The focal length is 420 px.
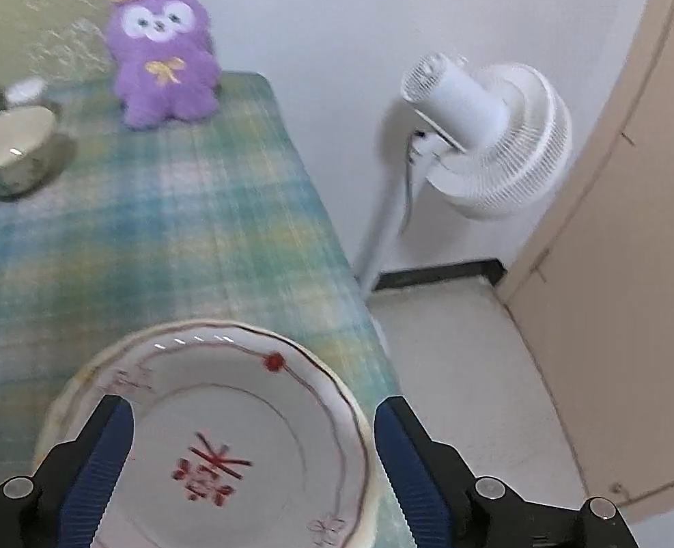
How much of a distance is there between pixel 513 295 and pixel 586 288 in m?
0.317

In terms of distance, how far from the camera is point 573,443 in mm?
1084

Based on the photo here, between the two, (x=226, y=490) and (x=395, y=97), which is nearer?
(x=226, y=490)

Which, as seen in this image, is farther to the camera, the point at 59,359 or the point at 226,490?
the point at 59,359

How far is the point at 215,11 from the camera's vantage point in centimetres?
51.4

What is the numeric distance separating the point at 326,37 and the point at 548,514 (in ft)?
2.259

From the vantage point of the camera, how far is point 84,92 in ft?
1.640

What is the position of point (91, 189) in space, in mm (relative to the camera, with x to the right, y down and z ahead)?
(-255, -93, 384)

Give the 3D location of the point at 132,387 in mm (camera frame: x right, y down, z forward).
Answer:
(-123, 70, 227)

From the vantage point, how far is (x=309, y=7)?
0.557 metres

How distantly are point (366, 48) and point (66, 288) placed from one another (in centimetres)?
59.8

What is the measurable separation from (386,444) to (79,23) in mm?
639

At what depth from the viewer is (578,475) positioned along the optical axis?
1.033m

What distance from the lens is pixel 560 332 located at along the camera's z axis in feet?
3.759

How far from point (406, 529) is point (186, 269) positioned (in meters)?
0.271

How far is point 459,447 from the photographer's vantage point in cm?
104.0

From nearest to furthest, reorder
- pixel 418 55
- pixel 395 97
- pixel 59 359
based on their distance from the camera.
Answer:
pixel 59 359, pixel 418 55, pixel 395 97

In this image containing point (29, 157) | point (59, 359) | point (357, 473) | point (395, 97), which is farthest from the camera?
point (395, 97)

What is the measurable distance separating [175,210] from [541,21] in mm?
807

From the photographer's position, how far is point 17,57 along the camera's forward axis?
16.74 inches

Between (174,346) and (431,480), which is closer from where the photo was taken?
(431,480)

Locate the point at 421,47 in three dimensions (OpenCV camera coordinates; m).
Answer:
(0.169, -0.403, 0.672)

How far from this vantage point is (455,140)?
62.7 centimetres
